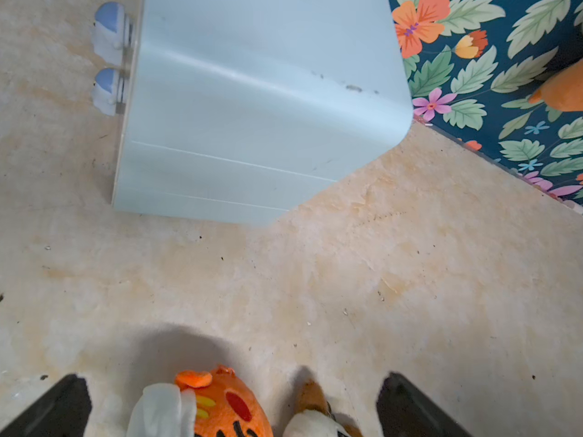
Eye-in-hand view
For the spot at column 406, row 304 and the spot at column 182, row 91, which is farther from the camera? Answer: spot at column 406, row 304
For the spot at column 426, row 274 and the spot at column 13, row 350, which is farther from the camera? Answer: spot at column 426, row 274
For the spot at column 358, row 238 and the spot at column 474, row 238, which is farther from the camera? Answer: spot at column 474, row 238
